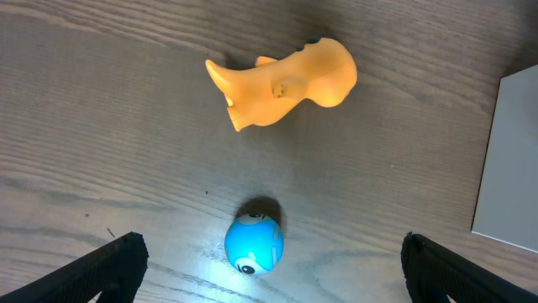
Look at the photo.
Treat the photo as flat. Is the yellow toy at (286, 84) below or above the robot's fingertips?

Above

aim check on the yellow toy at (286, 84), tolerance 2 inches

Yes

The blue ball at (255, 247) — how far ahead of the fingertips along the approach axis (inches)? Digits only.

4.5

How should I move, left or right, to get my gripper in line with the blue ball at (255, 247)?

left

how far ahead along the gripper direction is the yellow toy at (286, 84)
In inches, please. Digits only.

6.7

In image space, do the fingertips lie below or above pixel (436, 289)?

Above

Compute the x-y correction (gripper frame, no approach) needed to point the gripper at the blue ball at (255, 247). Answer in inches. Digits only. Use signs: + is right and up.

(-0.5, -4.5)

